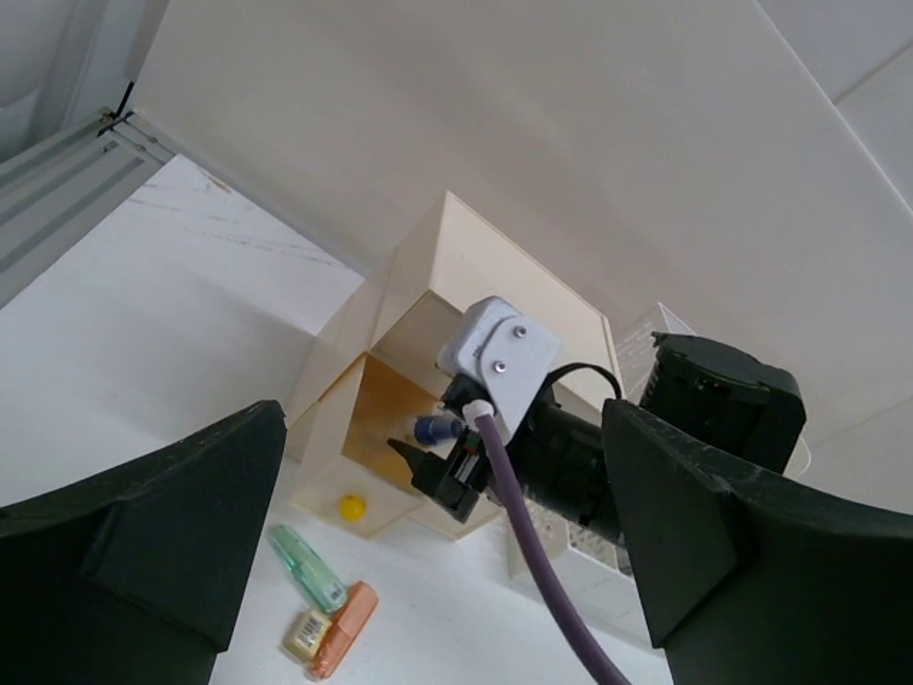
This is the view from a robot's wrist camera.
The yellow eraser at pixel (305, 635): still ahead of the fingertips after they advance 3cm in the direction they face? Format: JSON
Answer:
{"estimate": false}
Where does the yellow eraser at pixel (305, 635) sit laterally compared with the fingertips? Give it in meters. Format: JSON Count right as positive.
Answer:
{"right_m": -0.113}
